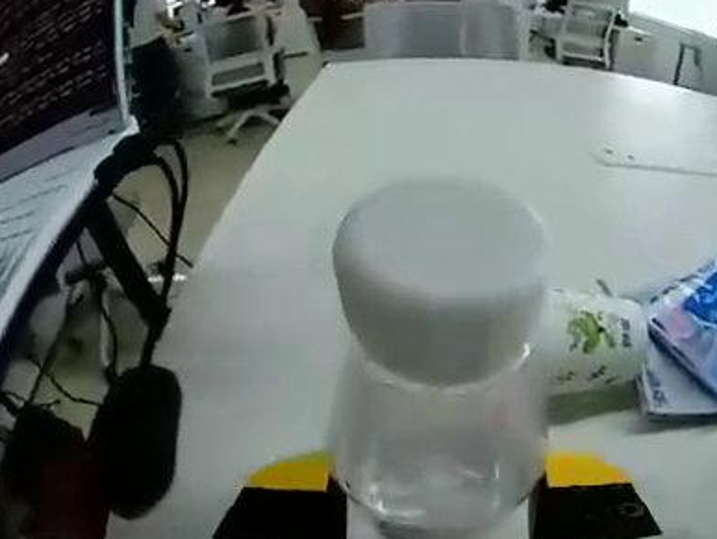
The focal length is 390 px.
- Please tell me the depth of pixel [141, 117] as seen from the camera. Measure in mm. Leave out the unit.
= 2780
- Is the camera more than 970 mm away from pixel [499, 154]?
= No
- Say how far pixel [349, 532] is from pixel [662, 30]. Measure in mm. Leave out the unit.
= 4353
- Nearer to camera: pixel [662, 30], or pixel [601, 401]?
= pixel [601, 401]
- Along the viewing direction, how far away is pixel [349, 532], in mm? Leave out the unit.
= 167
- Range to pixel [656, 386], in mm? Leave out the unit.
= 175
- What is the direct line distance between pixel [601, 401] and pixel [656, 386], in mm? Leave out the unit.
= 37
